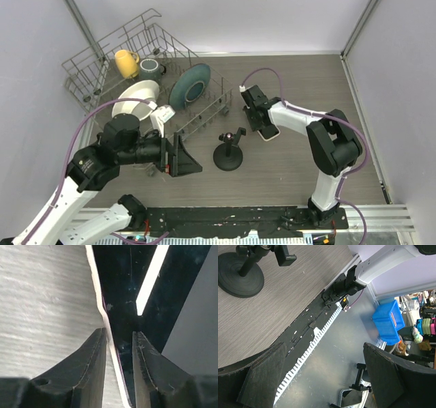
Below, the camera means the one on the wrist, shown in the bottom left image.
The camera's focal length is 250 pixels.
What distance is there between the phone near x=173, y=262 and pixel x=214, y=278? Use inches.
Answer: 1.1 in
What distance is there between pixel x=197, y=268 and pixel x=41, y=293? Use inches.
Answer: 3.6 in
What distance is there between pixel x=23, y=323 and pixel x=138, y=262? Use inches.
Answer: 3.0 in
What distance is there between pixel x=54, y=282 and pixel x=37, y=322? Use inches.
Answer: 1.1 in
Give me the depth of pixel x=214, y=278. Use inches.
Answer: 5.8 in
Guess how far the phone near x=173, y=262 is from the lens. Use inches.
Answer: 5.5 in
